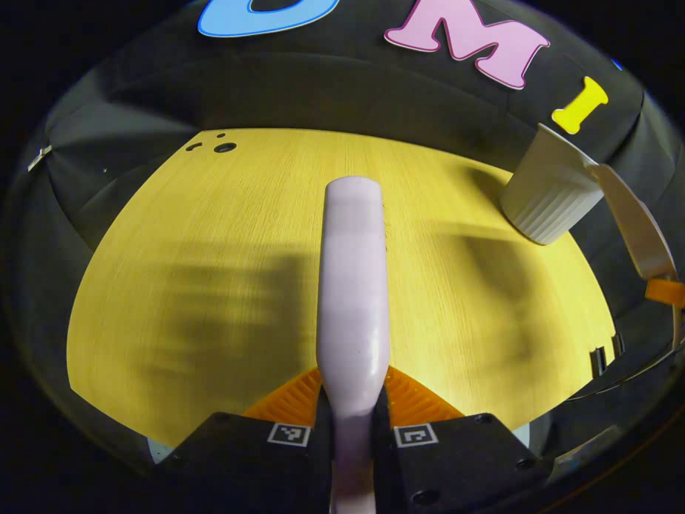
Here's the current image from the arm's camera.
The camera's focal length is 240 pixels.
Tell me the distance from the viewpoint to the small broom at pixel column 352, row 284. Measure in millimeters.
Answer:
The depth is 116 mm.
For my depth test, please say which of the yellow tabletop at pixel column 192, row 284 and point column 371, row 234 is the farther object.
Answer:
the yellow tabletop at pixel column 192, row 284
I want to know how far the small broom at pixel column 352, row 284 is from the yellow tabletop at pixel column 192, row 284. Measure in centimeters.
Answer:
Looks like 23.5 cm.
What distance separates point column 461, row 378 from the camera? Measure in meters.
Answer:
The depth is 0.222 m.
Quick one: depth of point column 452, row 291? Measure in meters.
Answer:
It's about 0.301 m away.
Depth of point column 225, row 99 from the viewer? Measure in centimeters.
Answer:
Looks like 41.3 cm.
